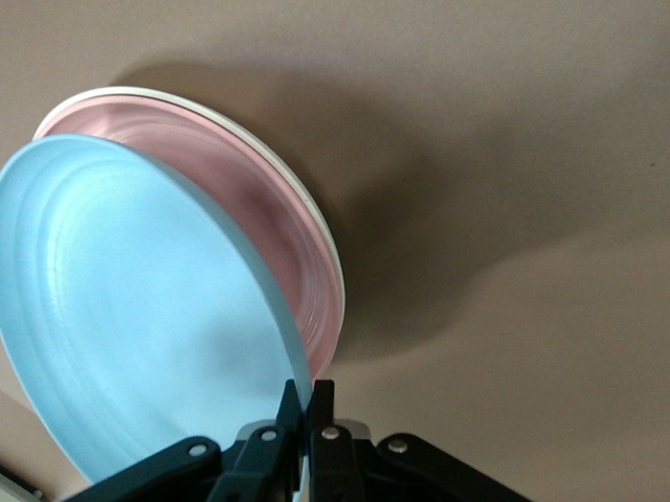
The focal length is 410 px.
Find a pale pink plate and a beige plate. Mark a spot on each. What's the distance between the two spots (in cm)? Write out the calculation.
Pale pink plate: at (262, 209), depth ≈ 20.2 cm
Beige plate: at (319, 225), depth ≈ 19.2 cm
Gap in the image plane ≈ 3.0 cm
Depth gap = 20.2 - 19.2 = 1.0 cm
Distance = √(gap in the image plane² + depth gap²) = √(3.0² + 1.0²) = 3.2 cm
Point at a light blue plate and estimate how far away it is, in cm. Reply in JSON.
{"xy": [136, 313], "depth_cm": 19.9}
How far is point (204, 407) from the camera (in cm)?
20.0
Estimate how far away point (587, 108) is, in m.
0.157
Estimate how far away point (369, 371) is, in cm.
26.7
